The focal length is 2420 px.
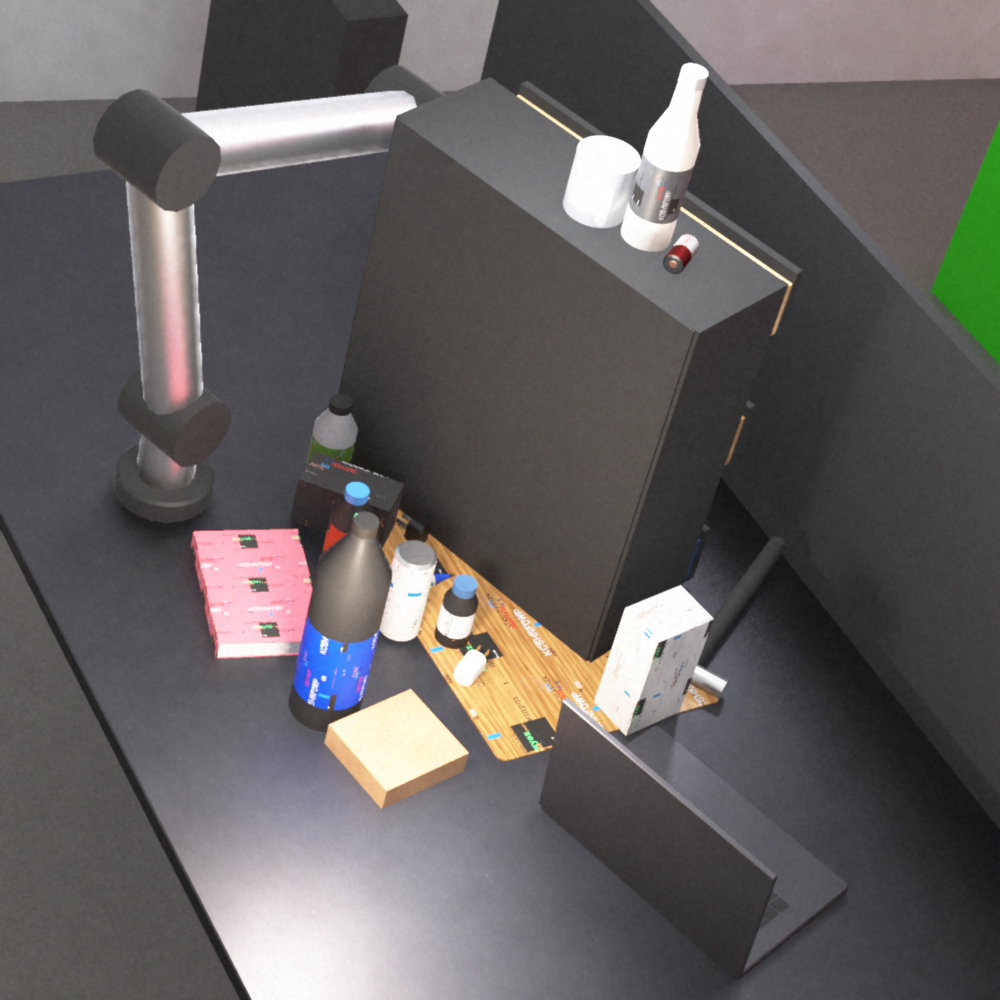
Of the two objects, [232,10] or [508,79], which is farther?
[232,10]

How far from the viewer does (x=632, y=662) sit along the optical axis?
296.0 centimetres

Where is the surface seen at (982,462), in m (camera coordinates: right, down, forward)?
(0.602, -0.047, 3.019)

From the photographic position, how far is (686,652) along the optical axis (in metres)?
2.969

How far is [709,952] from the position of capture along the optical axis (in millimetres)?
2778

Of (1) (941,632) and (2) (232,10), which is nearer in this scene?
(1) (941,632)

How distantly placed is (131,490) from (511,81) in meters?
1.101

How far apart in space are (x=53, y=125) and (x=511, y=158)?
8.559 ft

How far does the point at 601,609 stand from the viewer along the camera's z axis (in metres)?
3.040

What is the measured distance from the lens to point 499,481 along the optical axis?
307.8cm

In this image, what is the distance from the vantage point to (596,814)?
281.5cm

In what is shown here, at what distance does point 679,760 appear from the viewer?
9.813ft

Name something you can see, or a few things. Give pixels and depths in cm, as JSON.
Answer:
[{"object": "mug", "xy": [601, 181], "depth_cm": 281.7}, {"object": "box", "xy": [331, 487], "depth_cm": 313.3}]

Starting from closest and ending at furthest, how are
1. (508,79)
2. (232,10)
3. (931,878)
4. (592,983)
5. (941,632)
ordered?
(592,983) → (931,878) → (941,632) → (508,79) → (232,10)

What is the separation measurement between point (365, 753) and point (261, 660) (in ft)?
0.690

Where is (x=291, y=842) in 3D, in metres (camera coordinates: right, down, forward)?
(-0.240, 0.394, 2.786)

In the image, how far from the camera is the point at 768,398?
339.6cm

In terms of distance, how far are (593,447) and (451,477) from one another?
27.4 centimetres
